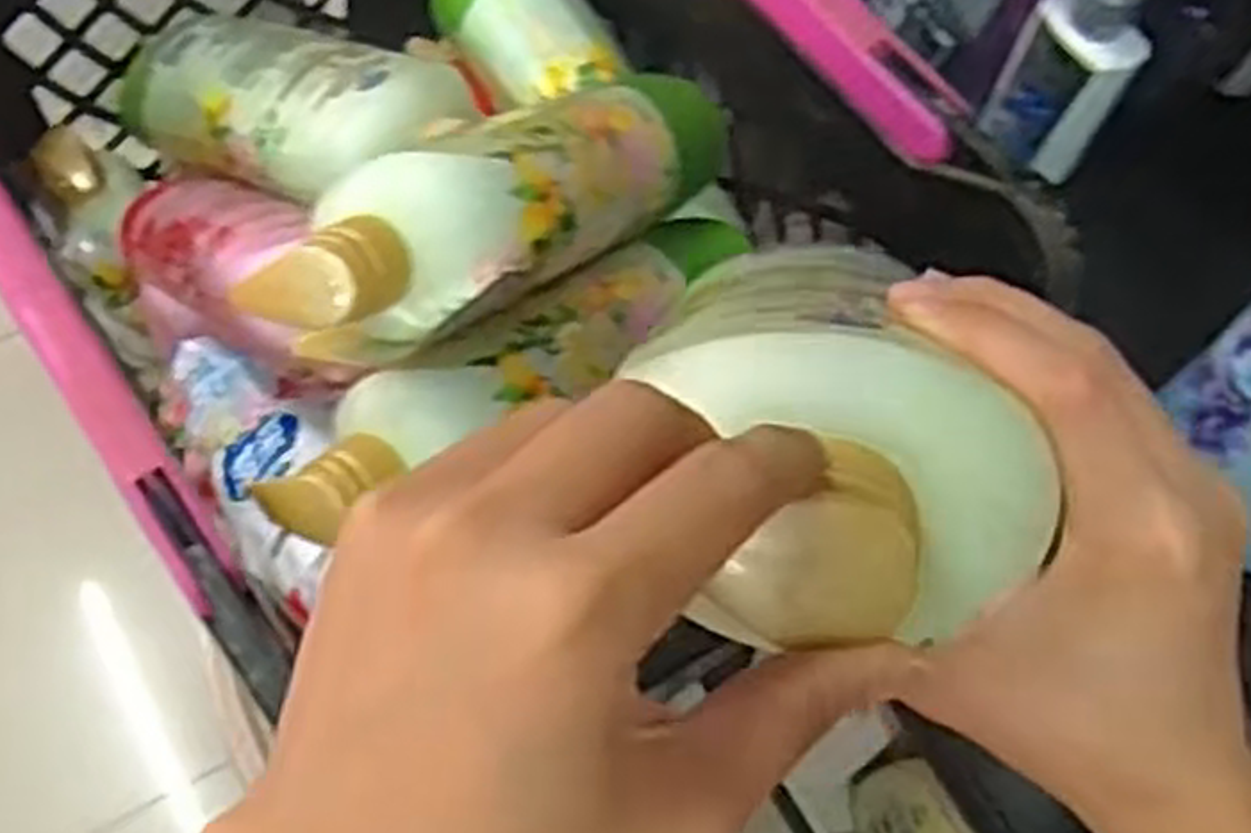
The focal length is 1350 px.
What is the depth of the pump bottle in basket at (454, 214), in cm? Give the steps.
Endpoints: (260, 323), (712, 99)
True size ≈ 19.7 cm
Apparent size = sqrt((712 - 260)^2 + (323 - 99)^2) = 504 px
Depth = focal length * true size / apparent size = 1350 * 19.7 / 504 = 52.8 cm
